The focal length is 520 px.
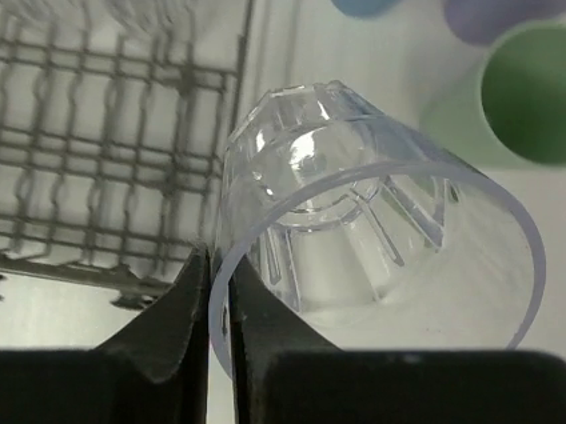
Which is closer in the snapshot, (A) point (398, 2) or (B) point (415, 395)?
(B) point (415, 395)

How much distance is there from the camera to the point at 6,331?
39.8cm

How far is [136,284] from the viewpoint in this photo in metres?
0.328

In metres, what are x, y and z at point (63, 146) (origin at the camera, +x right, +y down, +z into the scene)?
(-0.177, -0.053, 0.402)

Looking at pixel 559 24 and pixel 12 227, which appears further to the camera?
pixel 12 227

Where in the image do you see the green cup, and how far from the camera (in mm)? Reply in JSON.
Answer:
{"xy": [547, 92], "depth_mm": 363}

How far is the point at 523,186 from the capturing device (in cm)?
44.6

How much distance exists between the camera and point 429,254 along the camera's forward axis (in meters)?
0.170

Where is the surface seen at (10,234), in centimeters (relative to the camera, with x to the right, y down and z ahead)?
(-21.7, 1.8, 39.5)

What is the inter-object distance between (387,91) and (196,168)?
16.8 cm

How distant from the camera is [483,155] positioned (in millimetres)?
344

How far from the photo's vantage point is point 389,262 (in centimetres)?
18.1

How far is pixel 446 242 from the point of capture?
0.543ft

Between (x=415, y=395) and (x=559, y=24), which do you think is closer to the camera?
(x=415, y=395)

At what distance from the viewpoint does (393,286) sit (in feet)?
0.582

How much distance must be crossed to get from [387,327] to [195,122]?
0.285 m

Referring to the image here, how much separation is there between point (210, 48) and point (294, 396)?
0.415 meters

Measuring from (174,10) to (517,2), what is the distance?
230 mm
